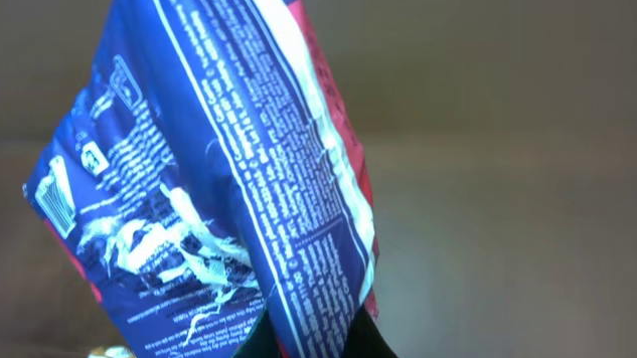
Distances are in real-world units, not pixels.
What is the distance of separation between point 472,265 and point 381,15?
1.222 ft

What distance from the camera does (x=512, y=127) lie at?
1.871 feet

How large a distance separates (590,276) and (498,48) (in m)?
0.341

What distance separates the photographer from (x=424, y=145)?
0.594 meters

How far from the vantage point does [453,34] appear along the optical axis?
0.424 metres

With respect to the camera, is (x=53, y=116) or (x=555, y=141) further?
(x=53, y=116)

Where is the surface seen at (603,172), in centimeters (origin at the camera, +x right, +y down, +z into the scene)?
(46.1, -1.1, 52.9)

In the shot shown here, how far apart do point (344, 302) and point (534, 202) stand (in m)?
0.562

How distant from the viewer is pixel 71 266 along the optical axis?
0.558 meters

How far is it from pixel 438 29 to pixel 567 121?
0.309 metres

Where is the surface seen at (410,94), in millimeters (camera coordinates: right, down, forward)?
(146, -136, 521)

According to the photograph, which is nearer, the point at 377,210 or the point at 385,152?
the point at 377,210

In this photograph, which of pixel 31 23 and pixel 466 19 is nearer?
pixel 466 19

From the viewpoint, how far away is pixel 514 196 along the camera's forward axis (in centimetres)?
52.7

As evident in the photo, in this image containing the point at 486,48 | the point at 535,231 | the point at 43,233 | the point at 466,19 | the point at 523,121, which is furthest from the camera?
the point at 43,233

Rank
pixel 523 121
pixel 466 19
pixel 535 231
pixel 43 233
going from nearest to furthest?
pixel 466 19 → pixel 535 231 → pixel 523 121 → pixel 43 233

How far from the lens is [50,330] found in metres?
0.509

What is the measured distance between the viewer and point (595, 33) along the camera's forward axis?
41.0 cm

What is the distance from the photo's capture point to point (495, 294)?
461mm

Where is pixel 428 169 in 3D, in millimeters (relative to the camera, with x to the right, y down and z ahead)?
(190, -17, 569)

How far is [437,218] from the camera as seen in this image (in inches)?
20.64

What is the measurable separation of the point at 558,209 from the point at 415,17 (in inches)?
14.53

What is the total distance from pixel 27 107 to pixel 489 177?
2.841ft
